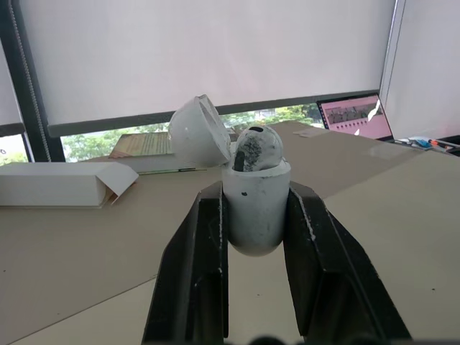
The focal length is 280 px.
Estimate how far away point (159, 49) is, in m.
0.70
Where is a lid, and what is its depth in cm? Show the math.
Pixel: (200, 138)
Edge pixels: (182, 106), (212, 166)
Size in the image = √((212 − 182)² + (166 − 106)²) = 67 px
True size ≈ 1.8 cm
Distance from the camera = focal length × true size ÷ size in the image = 280 × 1.8 ÷ 67 = 7.5 cm
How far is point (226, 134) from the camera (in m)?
0.08
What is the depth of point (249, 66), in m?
0.85
